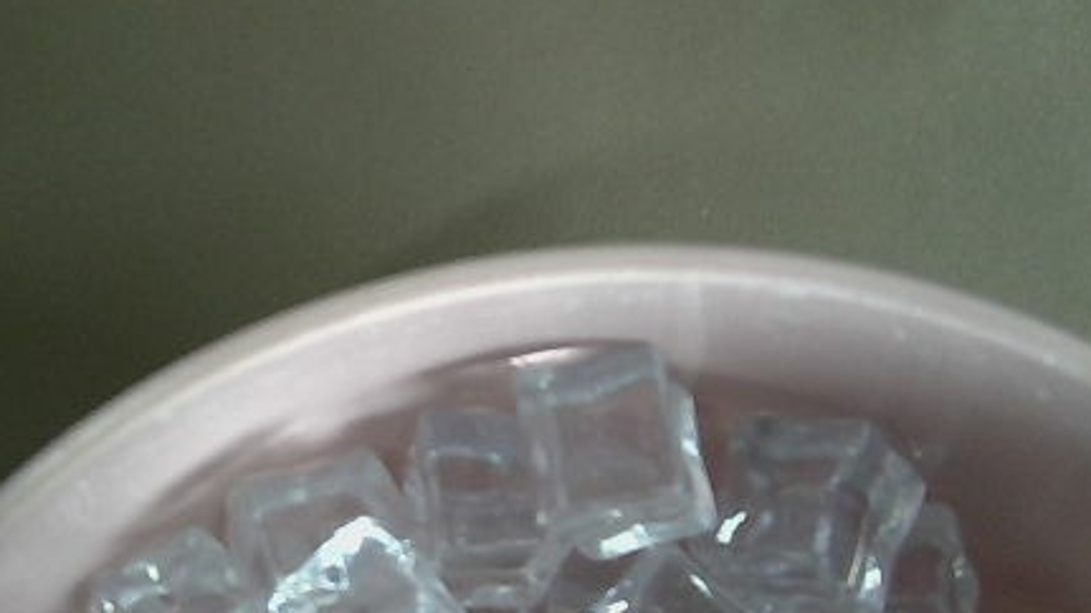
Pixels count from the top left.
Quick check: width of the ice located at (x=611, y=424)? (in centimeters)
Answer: 2.2 centimetres
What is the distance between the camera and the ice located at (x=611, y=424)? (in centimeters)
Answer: 15.5 centimetres
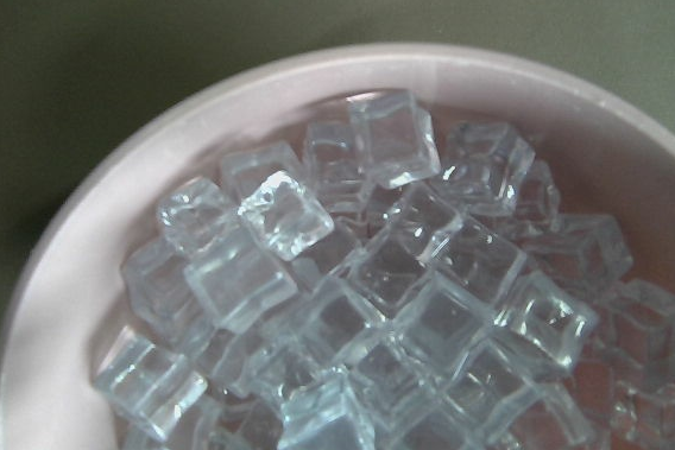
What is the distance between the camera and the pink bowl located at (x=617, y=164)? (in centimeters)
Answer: 14.6 centimetres
